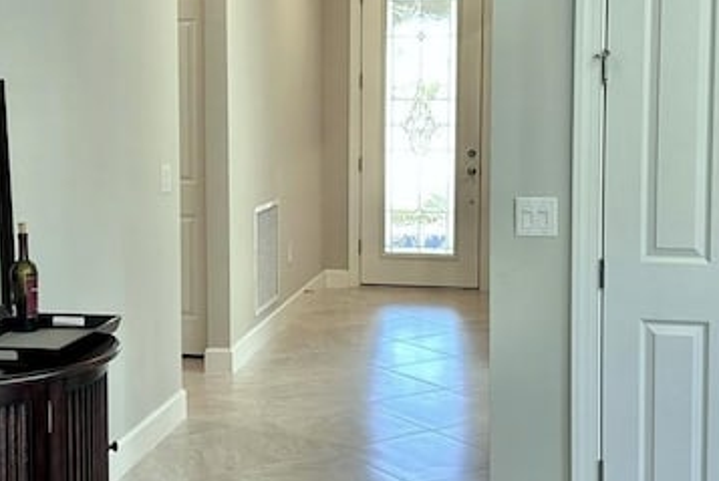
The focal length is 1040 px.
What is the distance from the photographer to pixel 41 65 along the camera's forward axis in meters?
3.27

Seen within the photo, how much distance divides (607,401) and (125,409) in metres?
1.91

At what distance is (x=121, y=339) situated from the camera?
3.99 m

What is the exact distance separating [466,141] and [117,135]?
13.0ft

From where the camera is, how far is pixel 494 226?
3034mm

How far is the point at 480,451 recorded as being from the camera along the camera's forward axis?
4283mm

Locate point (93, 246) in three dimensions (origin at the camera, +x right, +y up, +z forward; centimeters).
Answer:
(-96, -2, 371)

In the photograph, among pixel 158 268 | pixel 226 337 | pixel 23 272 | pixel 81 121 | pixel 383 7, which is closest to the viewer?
pixel 23 272

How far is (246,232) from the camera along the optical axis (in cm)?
574

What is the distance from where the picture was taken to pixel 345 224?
25.5 feet

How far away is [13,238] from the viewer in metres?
3.07

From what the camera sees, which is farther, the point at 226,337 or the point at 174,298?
the point at 226,337

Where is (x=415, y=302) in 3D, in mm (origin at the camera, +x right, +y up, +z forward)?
(387, -428, 7225)

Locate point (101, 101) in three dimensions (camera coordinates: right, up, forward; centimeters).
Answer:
(-94, 51, 375)

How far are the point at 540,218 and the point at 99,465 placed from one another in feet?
4.59

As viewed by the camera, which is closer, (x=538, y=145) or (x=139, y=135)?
(x=538, y=145)

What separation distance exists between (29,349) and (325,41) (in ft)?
17.3

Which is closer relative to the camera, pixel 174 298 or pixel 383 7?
pixel 174 298

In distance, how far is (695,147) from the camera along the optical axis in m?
2.91

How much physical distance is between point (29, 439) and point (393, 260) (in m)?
5.35

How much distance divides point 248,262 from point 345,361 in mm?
765

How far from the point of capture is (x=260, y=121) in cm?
597

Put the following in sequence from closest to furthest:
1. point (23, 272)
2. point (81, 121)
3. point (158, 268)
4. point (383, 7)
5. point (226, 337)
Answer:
point (23, 272) < point (81, 121) < point (158, 268) < point (226, 337) < point (383, 7)
